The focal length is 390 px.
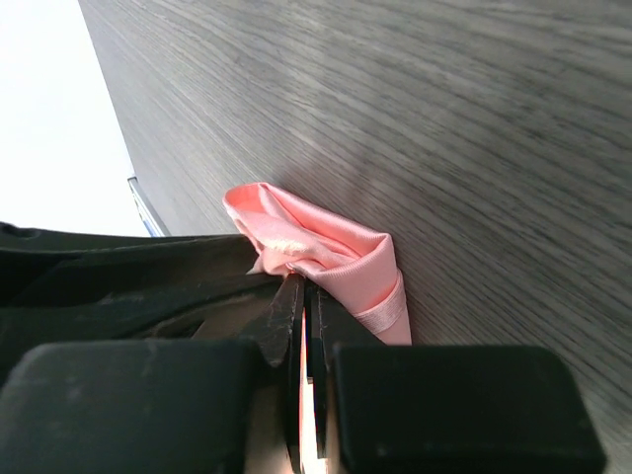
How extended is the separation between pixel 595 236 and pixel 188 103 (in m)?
0.213

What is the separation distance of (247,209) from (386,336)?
0.238 ft

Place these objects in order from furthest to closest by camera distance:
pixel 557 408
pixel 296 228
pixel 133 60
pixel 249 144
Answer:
pixel 133 60, pixel 249 144, pixel 296 228, pixel 557 408

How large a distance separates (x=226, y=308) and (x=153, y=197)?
38.7cm

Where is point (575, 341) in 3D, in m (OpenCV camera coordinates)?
(0.053, 0.021, 0.078)

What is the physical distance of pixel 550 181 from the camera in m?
0.070

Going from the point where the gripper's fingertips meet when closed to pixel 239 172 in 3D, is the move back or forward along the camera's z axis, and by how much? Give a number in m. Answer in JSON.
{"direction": "forward", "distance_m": 0.048}

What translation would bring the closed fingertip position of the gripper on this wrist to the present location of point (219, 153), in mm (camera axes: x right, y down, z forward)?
(-51, -63, 62)

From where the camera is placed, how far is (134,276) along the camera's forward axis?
13.4cm

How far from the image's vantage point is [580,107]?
0.061 m

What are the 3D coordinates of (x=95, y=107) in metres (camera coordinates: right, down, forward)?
(-0.292, -0.170, 0.503)

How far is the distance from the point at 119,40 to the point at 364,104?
287mm

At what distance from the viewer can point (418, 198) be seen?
0.326ft

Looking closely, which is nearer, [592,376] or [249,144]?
[592,376]

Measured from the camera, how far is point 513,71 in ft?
0.222

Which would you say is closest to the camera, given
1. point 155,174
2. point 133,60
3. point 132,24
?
point 132,24

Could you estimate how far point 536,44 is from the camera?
0.063 metres

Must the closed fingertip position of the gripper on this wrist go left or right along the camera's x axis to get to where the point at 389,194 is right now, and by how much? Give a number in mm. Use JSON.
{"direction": "right", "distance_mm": 23}

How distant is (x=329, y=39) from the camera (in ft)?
0.340

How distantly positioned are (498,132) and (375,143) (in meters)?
0.036

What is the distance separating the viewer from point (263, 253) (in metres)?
0.138

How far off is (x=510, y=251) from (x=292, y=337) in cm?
5.0

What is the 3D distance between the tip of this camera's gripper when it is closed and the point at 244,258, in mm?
30

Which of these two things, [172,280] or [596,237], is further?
[172,280]

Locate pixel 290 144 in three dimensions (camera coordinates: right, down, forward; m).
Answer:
(-0.010, -0.034, 0.143)

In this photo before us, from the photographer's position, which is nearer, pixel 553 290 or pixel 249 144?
pixel 553 290

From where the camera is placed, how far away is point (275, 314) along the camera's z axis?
0.099 meters
